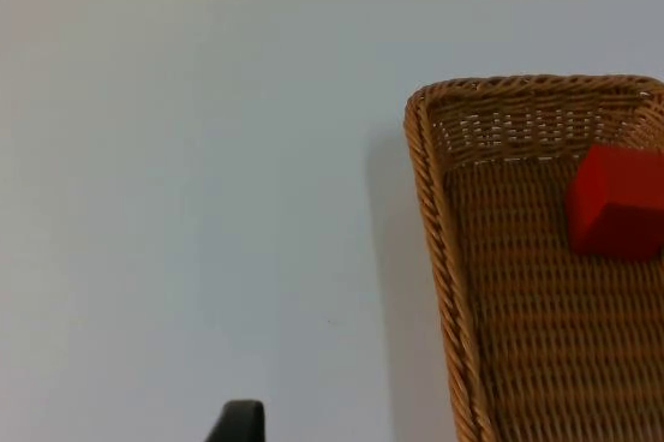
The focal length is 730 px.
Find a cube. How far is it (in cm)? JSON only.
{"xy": [616, 201], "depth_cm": 44.0}
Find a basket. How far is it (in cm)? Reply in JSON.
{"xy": [442, 248], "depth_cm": 42.8}
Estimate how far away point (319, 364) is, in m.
0.45
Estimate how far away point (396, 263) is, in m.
0.50
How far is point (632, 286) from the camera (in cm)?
46.6
